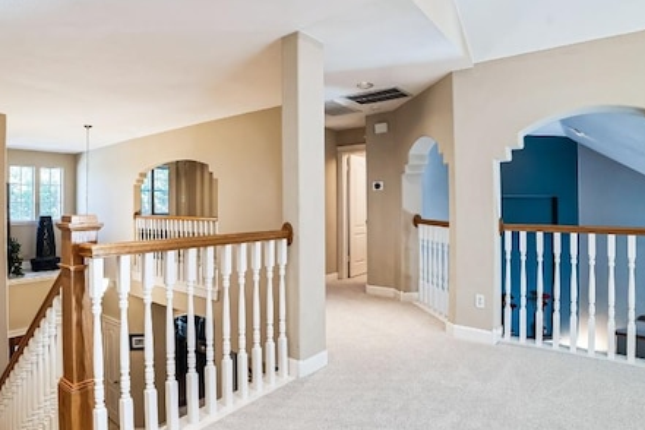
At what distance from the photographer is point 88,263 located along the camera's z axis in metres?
1.62

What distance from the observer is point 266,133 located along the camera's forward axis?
478cm

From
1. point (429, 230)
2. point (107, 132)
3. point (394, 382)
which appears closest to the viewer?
point (394, 382)

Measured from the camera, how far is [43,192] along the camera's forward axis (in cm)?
790

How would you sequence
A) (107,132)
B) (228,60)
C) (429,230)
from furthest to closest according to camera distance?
(107,132)
(429,230)
(228,60)

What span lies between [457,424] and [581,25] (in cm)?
272

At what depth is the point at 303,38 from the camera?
2566 millimetres

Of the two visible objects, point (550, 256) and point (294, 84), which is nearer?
point (294, 84)

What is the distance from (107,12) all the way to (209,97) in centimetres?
192

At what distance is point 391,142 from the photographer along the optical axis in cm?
492

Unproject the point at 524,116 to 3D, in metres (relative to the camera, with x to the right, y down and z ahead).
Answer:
(1.52, -0.76, 3.19)

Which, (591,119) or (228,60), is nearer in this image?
(228,60)

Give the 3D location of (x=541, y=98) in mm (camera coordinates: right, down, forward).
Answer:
(1621, -869, 3128)

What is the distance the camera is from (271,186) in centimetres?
477

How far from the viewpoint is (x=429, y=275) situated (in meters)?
4.29

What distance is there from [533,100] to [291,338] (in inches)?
98.7

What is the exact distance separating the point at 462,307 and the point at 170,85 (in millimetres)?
3277

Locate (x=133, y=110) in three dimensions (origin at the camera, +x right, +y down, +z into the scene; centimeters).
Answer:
(-226, -125, 462)

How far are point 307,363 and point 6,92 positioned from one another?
381 cm

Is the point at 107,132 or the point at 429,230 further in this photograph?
the point at 107,132

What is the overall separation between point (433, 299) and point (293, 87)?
8.78 ft

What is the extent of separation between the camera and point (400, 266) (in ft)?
15.7

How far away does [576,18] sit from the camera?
2855 millimetres
